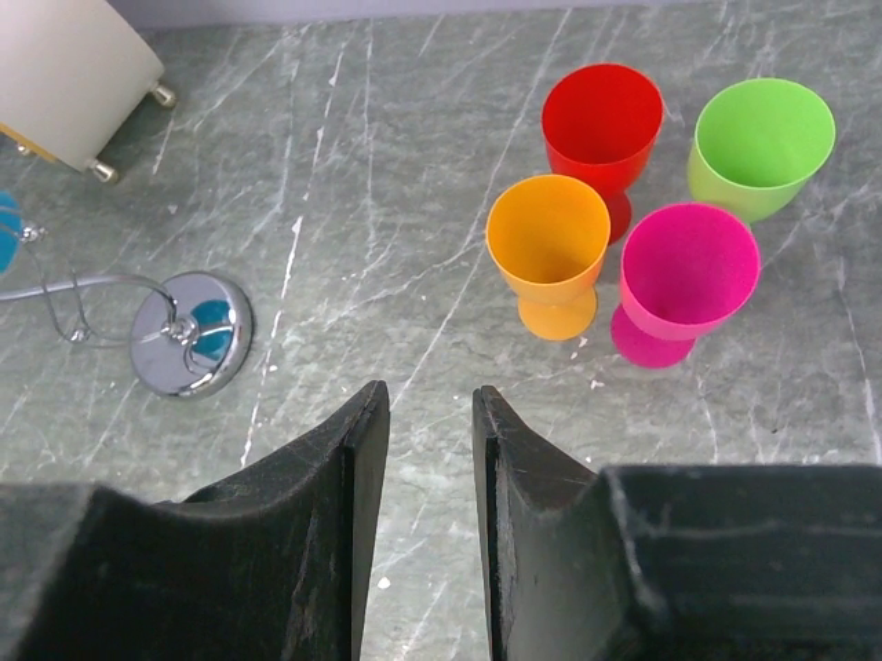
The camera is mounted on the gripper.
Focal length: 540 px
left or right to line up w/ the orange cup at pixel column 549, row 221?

right

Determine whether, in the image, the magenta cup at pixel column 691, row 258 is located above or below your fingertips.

above

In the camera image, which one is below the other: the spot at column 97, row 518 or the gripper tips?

the spot at column 97, row 518

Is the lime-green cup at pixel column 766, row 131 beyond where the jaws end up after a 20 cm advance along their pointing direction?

yes

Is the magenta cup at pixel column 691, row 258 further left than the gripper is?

no

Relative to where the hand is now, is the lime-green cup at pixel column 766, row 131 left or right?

right

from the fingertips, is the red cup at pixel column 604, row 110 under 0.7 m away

yes

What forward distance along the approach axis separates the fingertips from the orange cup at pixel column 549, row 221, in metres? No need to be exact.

0.25 m

